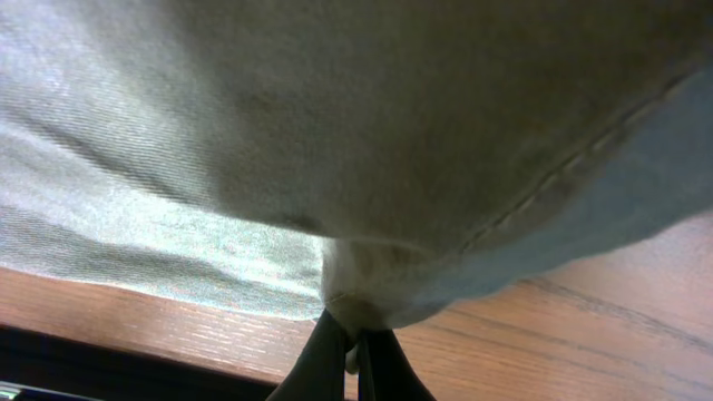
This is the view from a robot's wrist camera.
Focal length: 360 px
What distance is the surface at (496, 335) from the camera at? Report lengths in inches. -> 4.1 in
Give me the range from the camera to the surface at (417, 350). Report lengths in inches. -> 4.7 in
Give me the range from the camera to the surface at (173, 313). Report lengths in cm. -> 12.8 cm
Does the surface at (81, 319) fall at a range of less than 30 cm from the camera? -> Yes
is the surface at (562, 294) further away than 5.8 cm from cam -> Yes
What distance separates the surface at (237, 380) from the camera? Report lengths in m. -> 0.177 m
